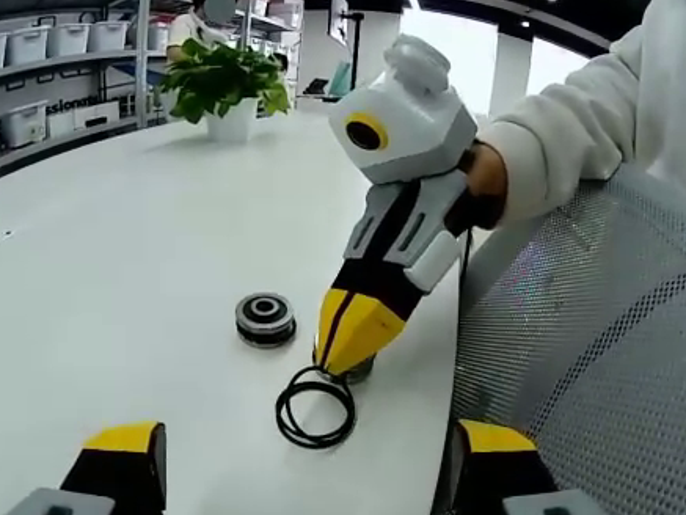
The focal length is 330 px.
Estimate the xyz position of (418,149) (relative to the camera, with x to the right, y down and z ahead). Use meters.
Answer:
(0.043, -0.061, 0.177)

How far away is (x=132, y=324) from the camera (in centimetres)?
21.6

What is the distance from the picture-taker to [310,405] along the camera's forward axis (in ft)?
0.601

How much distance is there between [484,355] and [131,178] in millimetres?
650

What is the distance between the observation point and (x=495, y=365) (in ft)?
0.828

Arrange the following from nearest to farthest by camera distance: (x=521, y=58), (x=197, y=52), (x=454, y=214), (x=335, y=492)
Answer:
1. (x=335, y=492)
2. (x=454, y=214)
3. (x=197, y=52)
4. (x=521, y=58)

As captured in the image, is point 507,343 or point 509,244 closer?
point 507,343

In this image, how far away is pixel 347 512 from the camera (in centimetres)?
12.6

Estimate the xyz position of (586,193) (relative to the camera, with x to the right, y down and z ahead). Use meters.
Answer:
(0.224, -0.061, 0.241)

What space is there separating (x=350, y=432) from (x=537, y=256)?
0.229 meters

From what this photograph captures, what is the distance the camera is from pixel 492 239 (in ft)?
1.129

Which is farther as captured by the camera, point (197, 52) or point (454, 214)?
point (197, 52)

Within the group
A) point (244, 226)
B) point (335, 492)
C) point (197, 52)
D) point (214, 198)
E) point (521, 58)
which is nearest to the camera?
point (335, 492)

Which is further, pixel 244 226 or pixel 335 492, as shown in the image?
pixel 244 226

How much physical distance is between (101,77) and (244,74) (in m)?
2.413

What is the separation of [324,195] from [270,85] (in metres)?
0.486

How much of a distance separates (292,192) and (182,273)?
0.873ft

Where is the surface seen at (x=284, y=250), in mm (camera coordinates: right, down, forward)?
(-61, -8, 344)

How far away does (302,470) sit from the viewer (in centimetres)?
14.5

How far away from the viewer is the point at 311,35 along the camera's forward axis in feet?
15.875

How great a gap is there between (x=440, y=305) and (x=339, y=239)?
14.5 centimetres

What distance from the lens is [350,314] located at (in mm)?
179

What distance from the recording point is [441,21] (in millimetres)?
4313
